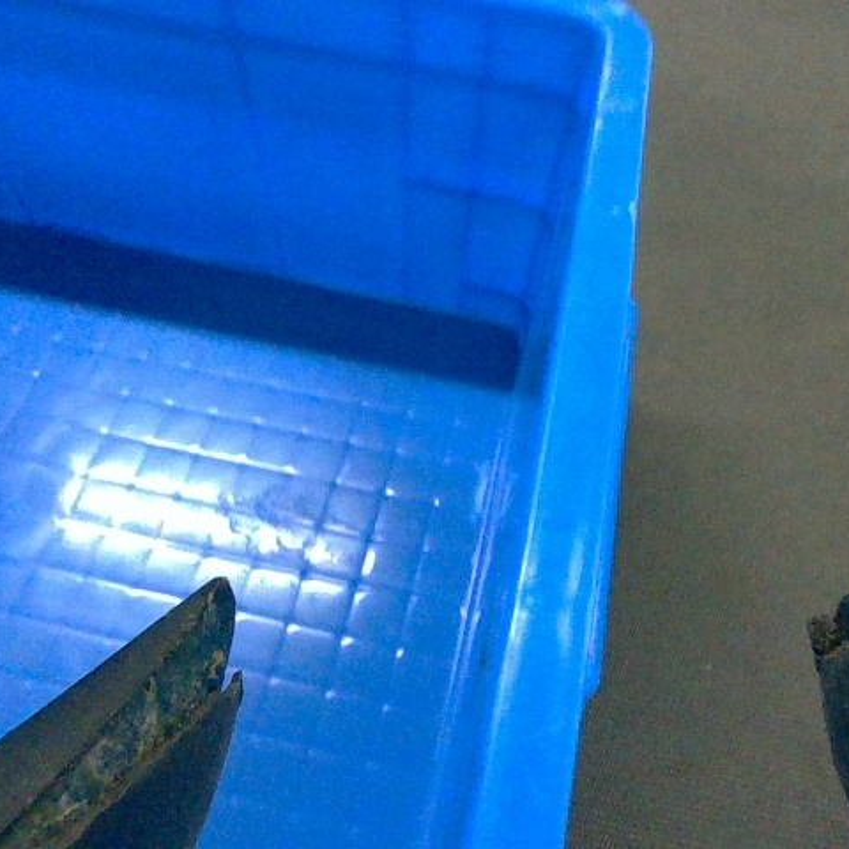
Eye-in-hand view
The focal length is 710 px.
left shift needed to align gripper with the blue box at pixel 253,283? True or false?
true
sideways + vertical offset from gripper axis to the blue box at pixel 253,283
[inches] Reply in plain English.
The sideways and vertical offset from the gripper's axis to the blue box at pixel 253,283 is 4.5 in left and 1.6 in down.
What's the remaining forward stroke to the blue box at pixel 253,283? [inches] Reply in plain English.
The gripper's remaining advance to be level with the blue box at pixel 253,283 is 10.7 in.
